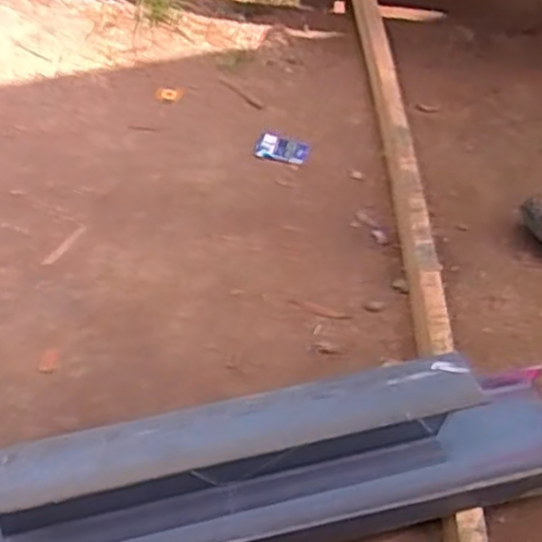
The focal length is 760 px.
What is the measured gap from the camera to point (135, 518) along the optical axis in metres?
0.906

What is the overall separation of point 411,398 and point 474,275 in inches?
22.86

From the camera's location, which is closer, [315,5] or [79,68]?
[79,68]

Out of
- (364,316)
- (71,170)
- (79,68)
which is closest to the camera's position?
(364,316)

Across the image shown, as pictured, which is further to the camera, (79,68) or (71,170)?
(79,68)

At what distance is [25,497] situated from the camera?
761mm

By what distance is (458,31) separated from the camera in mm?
2120

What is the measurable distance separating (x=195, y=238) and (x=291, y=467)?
1.789ft

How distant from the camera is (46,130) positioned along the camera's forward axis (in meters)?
1.557

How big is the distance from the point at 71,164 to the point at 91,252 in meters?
0.254

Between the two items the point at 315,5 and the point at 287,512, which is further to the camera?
the point at 315,5

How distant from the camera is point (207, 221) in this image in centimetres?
143.8

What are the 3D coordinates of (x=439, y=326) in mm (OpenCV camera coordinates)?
(268, 91, 1281)

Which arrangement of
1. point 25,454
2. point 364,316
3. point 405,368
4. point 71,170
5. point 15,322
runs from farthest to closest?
point 71,170
point 364,316
point 15,322
point 405,368
point 25,454

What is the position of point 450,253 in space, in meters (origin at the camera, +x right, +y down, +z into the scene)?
(0.324, -0.030, 1.468)

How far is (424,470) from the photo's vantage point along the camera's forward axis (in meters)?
1.030

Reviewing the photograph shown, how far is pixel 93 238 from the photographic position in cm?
135.6

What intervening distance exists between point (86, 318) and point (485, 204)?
0.848 m

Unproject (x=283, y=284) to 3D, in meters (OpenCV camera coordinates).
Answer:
(0.020, 0.025, 1.352)

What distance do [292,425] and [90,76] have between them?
1.093 m

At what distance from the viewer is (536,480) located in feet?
3.443

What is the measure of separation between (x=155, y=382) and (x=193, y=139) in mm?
623

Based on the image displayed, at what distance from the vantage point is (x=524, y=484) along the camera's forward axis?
104.3cm
